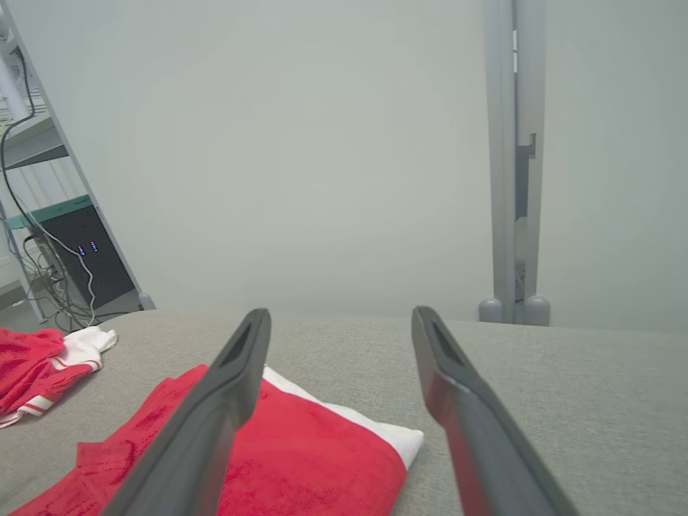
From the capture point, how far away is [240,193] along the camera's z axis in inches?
30.15

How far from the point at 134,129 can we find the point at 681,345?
39.97 inches

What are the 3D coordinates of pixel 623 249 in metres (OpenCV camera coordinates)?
(0.400, -0.013, 0.505)

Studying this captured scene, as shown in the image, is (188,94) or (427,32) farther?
(188,94)

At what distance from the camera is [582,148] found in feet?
1.605

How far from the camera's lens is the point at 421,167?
58.3cm

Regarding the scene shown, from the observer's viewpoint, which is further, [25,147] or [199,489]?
[25,147]

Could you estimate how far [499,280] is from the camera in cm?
59.3

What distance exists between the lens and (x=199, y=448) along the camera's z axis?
63 mm

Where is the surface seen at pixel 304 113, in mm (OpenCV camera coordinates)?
(-70, -253, 637)

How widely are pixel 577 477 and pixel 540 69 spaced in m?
0.489

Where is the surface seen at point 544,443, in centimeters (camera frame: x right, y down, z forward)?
(12.6, 11.6, 21.2)

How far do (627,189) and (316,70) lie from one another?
1.617 feet

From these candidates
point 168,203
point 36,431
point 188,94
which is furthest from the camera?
point 168,203

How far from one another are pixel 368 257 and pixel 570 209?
33.4 centimetres

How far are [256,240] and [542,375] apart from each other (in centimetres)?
64.5

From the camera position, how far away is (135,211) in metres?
0.925

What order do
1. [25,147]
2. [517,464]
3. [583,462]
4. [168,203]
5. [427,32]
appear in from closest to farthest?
[517,464], [583,462], [427,32], [168,203], [25,147]

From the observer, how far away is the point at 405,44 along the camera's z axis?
0.531 metres

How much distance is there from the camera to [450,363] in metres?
0.082

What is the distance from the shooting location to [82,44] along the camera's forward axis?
79.9 centimetres

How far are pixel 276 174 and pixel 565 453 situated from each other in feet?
2.091
